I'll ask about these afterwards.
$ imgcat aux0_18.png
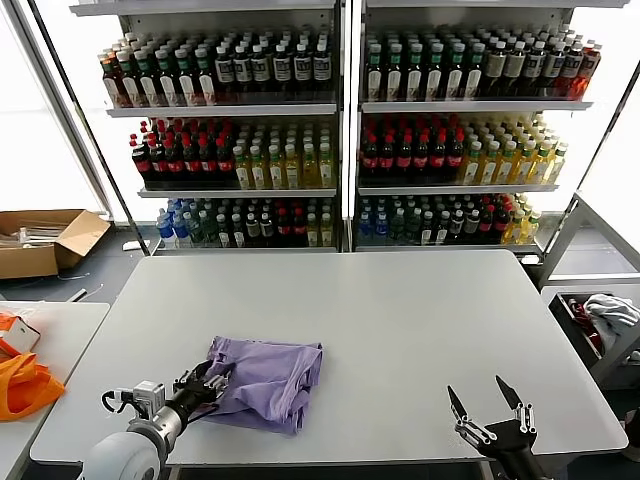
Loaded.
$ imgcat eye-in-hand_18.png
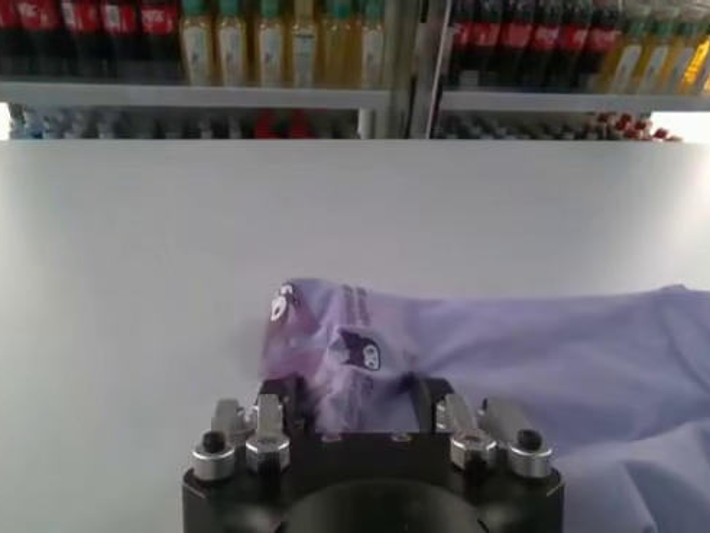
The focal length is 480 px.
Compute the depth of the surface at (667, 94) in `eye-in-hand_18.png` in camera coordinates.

121.1 centimetres

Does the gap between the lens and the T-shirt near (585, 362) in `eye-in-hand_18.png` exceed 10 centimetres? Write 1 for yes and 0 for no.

1

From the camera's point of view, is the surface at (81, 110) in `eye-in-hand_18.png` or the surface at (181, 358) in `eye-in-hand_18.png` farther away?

the surface at (81, 110) in `eye-in-hand_18.png`

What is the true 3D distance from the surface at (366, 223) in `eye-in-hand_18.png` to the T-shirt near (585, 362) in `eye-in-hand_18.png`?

19.6 centimetres

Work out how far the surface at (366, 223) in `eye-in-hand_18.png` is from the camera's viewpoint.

40.3 centimetres

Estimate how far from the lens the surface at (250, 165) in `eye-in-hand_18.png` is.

47.7 centimetres

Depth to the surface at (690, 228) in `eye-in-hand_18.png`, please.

45.9 centimetres

